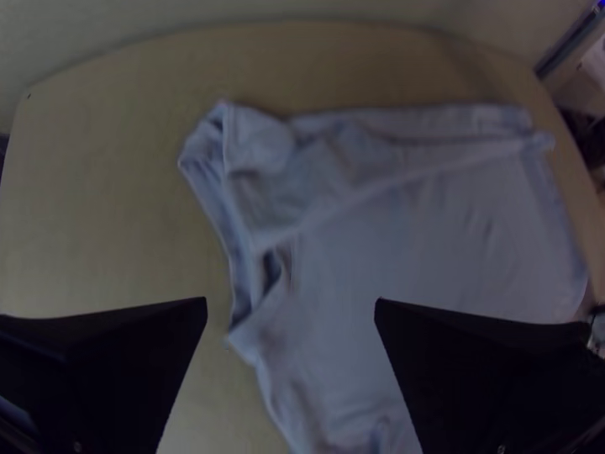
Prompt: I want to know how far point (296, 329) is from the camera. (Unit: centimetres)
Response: It's 25.6 cm away.

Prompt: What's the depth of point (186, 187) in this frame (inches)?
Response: Looks like 11.1 in.

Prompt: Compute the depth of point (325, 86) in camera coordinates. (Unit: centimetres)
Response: That's 36.6 cm.

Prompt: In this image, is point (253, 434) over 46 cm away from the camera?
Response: no

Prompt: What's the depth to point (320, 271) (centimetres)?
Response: 28.0 cm, roughly.

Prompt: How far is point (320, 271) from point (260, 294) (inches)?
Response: About 2.5 in, straight-line.

